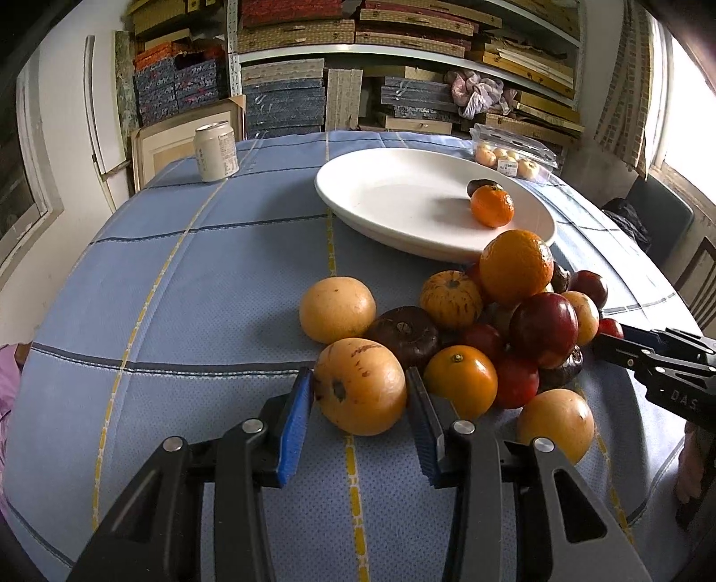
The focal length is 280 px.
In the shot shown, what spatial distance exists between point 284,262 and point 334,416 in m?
0.140

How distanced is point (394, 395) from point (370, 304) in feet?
0.213

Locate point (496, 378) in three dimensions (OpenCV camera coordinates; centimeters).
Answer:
(6.6, 3.5, 11.8)

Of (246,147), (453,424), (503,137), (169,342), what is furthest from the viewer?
(246,147)

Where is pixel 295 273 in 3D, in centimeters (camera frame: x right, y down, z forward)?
(-4.9, -2.4, 20.5)

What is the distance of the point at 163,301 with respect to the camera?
18.0 centimetres

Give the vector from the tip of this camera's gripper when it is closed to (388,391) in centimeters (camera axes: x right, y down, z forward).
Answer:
(1.1, -0.1, -2.7)

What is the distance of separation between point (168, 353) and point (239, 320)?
0.057m

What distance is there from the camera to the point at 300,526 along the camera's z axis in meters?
0.092

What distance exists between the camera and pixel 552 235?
19.9 centimetres

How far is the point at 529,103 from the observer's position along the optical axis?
3.080ft

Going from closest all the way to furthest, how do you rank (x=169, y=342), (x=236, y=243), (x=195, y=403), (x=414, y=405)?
(x=414, y=405) → (x=195, y=403) → (x=169, y=342) → (x=236, y=243)

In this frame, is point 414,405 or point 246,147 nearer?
point 414,405

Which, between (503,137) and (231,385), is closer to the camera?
(231,385)

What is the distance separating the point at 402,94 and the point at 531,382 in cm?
138.3

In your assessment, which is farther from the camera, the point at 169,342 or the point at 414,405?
the point at 169,342

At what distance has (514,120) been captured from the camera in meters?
0.991

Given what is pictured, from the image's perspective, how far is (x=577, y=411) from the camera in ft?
0.309

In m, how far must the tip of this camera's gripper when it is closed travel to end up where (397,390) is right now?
0.030

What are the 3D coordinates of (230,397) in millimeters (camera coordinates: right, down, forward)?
(-72, 51, 134)

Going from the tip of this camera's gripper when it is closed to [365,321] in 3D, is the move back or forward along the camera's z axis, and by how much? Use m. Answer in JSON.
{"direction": "forward", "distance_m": 0.022}

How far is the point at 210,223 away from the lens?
25.9cm

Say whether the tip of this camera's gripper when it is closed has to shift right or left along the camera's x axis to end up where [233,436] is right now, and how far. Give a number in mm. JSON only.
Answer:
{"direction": "left", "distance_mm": 39}

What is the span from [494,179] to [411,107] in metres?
1.090

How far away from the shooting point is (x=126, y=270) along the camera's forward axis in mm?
202

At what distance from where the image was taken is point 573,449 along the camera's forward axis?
0.280 feet

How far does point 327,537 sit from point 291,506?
0.073 feet
